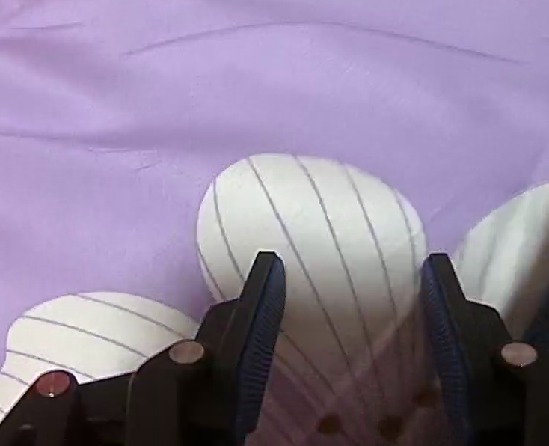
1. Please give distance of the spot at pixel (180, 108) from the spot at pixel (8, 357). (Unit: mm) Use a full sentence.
Taking depth into account, the spot at pixel (180, 108) and the spot at pixel (8, 357) are 100 millimetres apart.
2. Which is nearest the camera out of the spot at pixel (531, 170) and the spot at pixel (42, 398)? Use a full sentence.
In the depth comparison of the spot at pixel (531, 170) and the spot at pixel (42, 398), the closer one is the spot at pixel (42, 398).
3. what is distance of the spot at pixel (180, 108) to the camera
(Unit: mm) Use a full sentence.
The spot at pixel (180, 108) sits 150 millimetres from the camera.
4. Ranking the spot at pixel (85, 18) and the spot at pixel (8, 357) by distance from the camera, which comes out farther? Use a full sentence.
Between the spot at pixel (85, 18) and the spot at pixel (8, 357), the one lying at greater depth is the spot at pixel (85, 18).
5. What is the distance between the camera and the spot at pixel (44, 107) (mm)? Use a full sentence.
From the lens, the spot at pixel (44, 107) is about 157 millimetres away.
